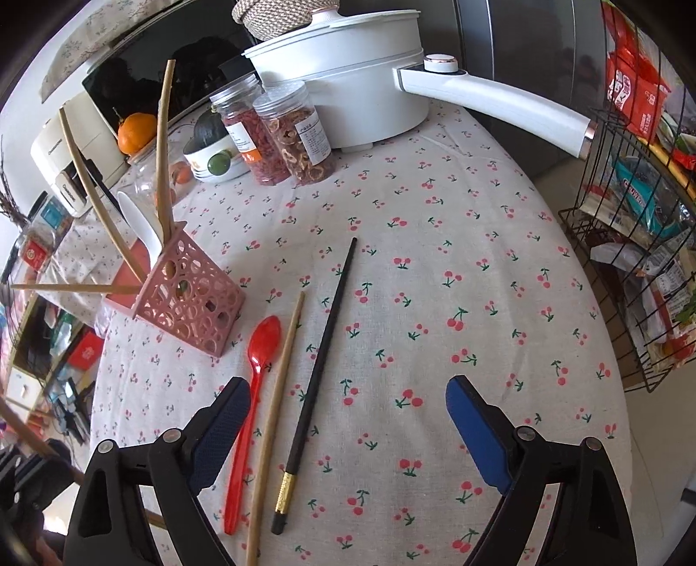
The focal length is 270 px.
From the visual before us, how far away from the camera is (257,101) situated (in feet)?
0.68

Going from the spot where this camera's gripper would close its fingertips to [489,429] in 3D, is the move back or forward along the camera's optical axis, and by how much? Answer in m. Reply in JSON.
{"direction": "back", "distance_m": 0.055}

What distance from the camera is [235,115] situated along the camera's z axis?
0.22m

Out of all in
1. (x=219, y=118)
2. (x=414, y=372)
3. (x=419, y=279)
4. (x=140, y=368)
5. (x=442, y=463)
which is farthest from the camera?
(x=219, y=118)

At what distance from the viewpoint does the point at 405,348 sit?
0.18m

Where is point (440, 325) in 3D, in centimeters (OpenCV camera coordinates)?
(6.3, 1.3, 18.2)

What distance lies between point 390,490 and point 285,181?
1.129 ft

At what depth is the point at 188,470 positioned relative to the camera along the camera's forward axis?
0.186 feet

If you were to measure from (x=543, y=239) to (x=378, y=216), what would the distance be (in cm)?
15.8

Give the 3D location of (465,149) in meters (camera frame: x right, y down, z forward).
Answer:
(0.140, -0.192, 0.264)

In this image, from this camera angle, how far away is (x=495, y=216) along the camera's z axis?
0.21m

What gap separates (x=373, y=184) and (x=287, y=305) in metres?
0.16

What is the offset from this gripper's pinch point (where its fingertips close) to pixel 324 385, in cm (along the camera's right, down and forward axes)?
(-1.9, 1.9, 5.3)

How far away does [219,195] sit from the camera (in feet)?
1.11

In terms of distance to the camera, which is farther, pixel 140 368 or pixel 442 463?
pixel 140 368

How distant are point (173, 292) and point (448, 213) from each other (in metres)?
0.24

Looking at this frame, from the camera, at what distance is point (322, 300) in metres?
0.22

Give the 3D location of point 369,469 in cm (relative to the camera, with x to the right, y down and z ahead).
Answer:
(1.2, 10.3, 14.8)

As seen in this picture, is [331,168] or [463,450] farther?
[331,168]

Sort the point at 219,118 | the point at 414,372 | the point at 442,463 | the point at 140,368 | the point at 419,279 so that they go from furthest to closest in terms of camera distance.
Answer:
the point at 219,118 → the point at 140,368 → the point at 419,279 → the point at 414,372 → the point at 442,463

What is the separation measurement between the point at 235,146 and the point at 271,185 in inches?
3.11

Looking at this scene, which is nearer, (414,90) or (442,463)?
(442,463)

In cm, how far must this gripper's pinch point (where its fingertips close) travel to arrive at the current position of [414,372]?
6.0

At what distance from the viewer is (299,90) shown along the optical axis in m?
0.19

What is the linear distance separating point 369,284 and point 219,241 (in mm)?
196

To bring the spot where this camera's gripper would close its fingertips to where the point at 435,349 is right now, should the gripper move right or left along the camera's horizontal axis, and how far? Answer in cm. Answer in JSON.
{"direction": "right", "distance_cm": 5.7}

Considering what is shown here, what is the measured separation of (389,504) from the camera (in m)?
0.13
